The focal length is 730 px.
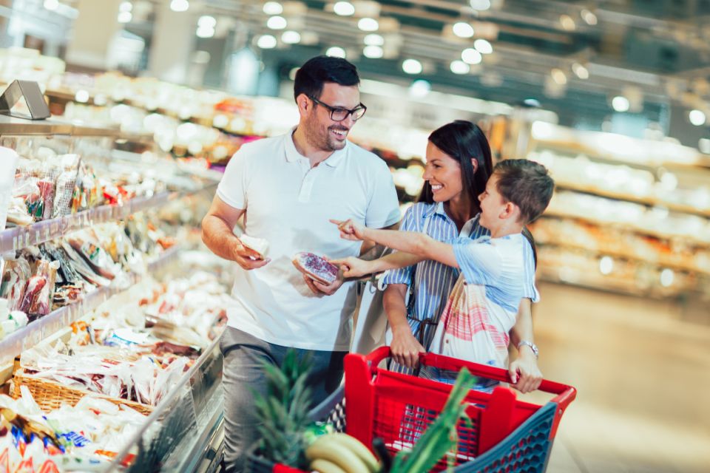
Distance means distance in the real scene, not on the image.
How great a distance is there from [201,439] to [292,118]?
22.5ft

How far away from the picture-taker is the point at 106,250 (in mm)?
3346

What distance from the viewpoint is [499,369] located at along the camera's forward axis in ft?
6.57

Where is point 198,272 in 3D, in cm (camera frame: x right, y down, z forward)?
(-101, 23, 470)

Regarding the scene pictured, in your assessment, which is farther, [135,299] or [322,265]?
[135,299]

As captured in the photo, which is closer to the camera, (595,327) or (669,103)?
(595,327)

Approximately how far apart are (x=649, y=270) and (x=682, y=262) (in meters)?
0.59

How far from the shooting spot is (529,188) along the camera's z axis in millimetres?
2125

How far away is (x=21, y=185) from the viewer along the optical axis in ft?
7.88

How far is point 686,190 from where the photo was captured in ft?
44.6

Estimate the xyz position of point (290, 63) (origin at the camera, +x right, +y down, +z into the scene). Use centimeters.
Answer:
(-199, -531, 2234)

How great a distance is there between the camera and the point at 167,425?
2102 mm

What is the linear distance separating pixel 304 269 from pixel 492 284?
59 cm

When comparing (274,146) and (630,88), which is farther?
(630,88)

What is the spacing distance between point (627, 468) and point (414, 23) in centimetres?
1447

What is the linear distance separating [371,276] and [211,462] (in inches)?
35.9

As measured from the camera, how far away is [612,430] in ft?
18.2

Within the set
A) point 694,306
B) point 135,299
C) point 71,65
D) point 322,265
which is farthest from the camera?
point 694,306

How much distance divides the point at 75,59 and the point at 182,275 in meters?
5.24

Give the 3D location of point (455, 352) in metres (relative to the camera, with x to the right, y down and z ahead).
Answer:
(0.30, 0.35, 2.20)

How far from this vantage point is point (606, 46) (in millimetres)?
13391

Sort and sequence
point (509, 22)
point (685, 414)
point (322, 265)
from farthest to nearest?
point (509, 22) → point (685, 414) → point (322, 265)

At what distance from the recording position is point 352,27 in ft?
47.1
